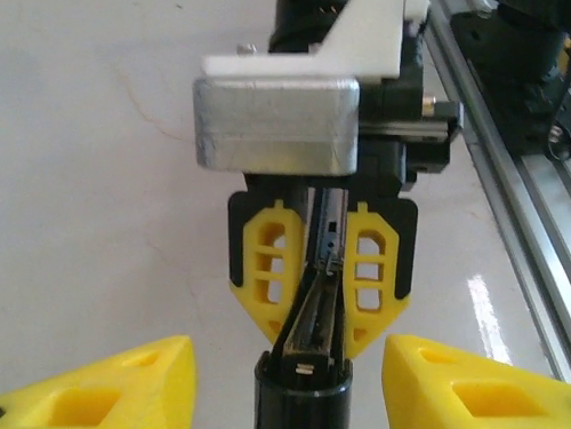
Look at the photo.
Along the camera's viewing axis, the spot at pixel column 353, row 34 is 10.2 centimetres out.
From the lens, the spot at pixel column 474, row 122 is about 39.3 centimetres away.
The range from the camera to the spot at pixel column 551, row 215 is 33.4 centimetres.
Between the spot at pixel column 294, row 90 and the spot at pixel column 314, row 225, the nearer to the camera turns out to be the spot at pixel column 294, row 90.
